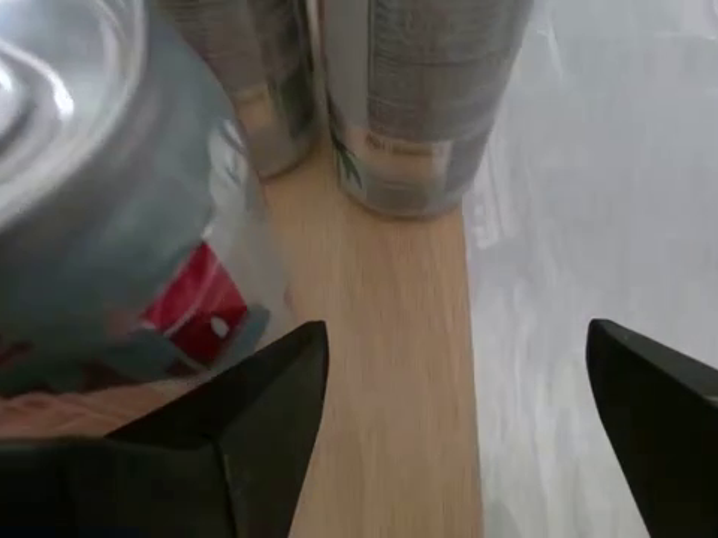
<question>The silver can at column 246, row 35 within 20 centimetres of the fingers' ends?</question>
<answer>yep</answer>
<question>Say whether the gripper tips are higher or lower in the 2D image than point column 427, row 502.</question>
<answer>higher</answer>
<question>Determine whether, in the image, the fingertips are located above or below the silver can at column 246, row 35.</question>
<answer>below</answer>
